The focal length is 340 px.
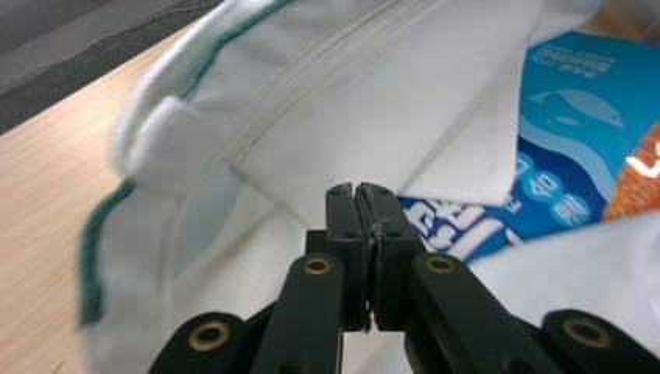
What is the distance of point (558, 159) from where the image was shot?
0.539 ft

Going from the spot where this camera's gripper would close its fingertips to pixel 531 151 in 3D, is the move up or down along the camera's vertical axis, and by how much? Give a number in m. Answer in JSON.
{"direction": "up", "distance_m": 0.024}

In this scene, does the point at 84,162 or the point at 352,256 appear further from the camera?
the point at 84,162

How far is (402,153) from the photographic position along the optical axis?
0.608 ft

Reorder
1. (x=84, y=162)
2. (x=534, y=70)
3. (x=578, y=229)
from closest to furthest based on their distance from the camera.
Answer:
(x=578, y=229)
(x=534, y=70)
(x=84, y=162)

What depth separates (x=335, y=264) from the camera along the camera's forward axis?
7.0cm

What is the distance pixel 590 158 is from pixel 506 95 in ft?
0.171

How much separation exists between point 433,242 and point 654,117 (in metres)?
0.123

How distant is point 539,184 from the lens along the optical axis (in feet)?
0.532

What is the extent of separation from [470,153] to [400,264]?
0.124 metres

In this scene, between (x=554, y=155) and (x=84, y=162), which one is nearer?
(x=554, y=155)

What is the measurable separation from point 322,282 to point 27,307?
0.874ft

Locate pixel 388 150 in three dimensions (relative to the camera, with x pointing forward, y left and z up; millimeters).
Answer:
(186, -33, 20)

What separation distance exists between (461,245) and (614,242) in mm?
64

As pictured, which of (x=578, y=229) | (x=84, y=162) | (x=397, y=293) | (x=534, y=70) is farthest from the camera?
(x=84, y=162)

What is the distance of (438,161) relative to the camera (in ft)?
0.601

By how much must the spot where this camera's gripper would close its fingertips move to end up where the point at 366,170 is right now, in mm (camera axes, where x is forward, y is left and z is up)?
(76, -11, 15)

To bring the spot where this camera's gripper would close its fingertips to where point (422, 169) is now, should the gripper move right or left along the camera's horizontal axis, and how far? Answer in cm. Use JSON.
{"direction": "right", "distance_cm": 4.1}

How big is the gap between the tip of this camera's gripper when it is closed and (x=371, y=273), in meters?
0.036

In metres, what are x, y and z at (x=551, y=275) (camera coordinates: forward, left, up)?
(0.146, -0.098, -0.039)

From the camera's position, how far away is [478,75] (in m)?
0.187

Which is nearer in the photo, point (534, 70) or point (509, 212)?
point (509, 212)

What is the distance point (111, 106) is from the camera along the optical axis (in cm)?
31.0

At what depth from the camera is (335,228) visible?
0.267 feet

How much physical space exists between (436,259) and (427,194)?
110 millimetres

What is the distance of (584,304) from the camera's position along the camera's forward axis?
13.9 cm

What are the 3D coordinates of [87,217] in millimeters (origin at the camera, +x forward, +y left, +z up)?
(255, 183, -24)
